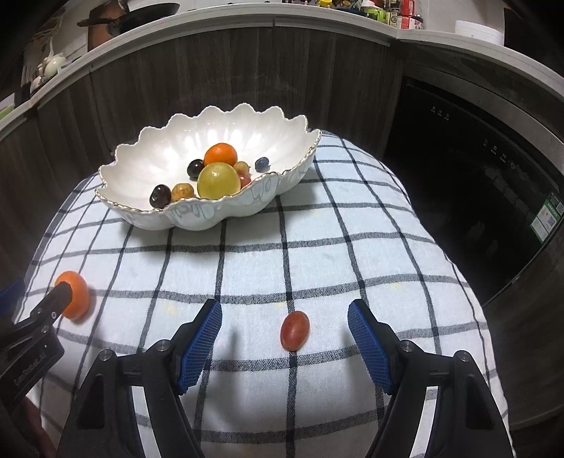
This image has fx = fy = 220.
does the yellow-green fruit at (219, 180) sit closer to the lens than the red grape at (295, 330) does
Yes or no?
No.
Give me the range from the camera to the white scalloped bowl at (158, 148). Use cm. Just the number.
28.2
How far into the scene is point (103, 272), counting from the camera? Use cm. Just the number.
16.7
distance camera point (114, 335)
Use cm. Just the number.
12.9
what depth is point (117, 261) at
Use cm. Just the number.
17.9
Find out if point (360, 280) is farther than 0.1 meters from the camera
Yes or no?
Yes.
